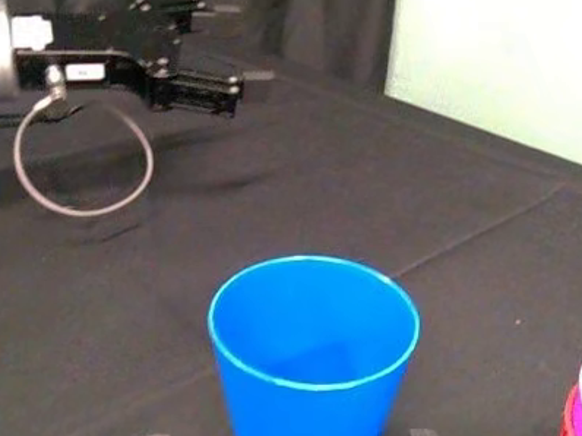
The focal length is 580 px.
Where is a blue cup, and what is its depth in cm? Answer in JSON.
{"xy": [313, 331], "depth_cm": 21.8}
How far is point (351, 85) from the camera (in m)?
0.62
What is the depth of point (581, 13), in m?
0.68
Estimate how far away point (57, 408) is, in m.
0.25
